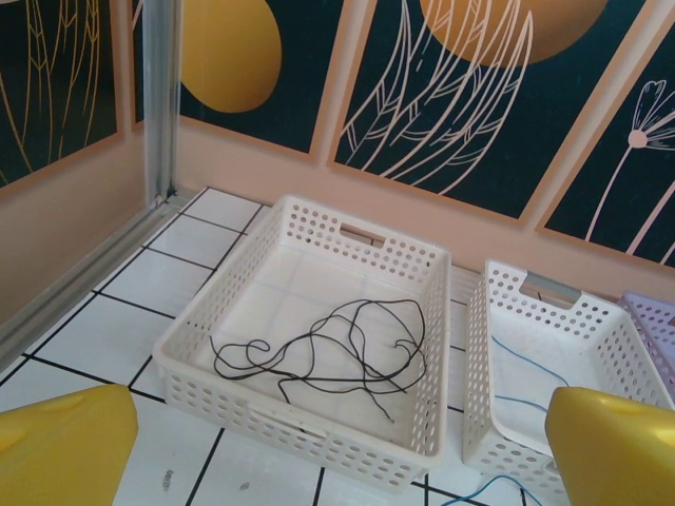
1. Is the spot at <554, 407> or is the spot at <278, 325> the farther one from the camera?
Comparing the spot at <554, 407> with the spot at <278, 325>, the object at greater depth is the spot at <278, 325>.
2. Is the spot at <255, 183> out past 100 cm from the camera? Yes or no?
No.
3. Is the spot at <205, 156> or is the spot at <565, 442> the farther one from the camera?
Out of the spot at <205, 156> and the spot at <565, 442>, the one further from the camera is the spot at <205, 156>.
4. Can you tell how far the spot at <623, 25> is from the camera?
The range from the camera to the spot at <623, 25> is 50.4 cm.
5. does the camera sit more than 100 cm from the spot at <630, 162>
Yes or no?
No.
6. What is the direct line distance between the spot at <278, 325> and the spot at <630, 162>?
The spot at <630, 162> lies at a distance from the spot at <278, 325> of about 54.0 cm.
